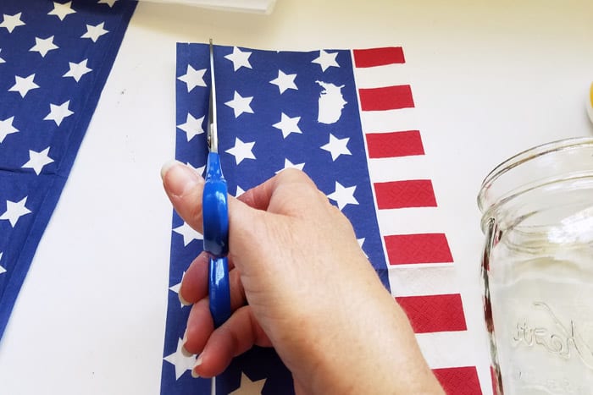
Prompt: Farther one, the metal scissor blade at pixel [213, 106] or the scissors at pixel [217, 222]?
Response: the metal scissor blade

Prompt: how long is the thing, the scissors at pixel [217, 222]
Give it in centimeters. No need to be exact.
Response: 16 centimetres

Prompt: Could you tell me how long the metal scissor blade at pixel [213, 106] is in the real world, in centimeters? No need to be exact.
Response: 8 centimetres

